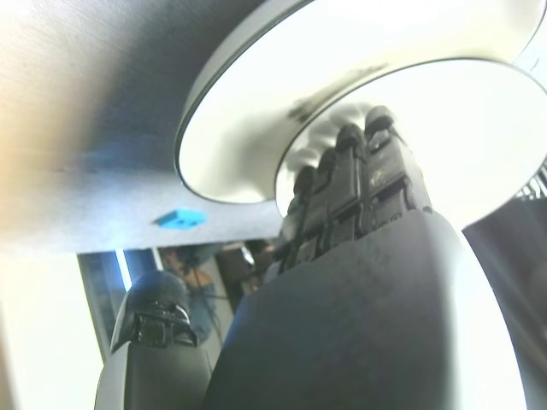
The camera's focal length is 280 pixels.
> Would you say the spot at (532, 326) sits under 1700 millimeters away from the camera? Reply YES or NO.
YES
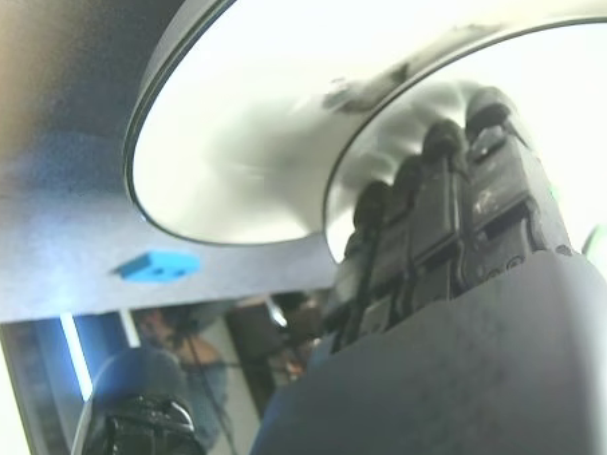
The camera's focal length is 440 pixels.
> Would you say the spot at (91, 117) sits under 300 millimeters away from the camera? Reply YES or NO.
YES
